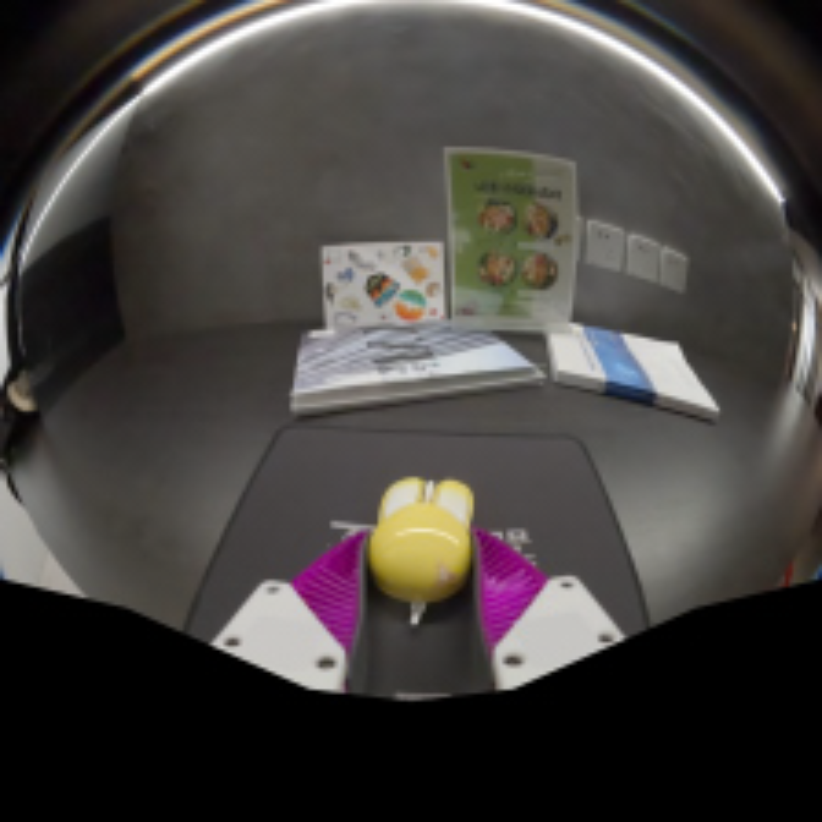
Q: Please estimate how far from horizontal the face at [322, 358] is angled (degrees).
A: 1
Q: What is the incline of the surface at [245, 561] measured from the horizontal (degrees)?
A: 0
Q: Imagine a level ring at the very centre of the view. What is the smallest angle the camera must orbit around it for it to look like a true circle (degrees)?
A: 56
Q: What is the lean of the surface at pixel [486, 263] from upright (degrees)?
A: 1
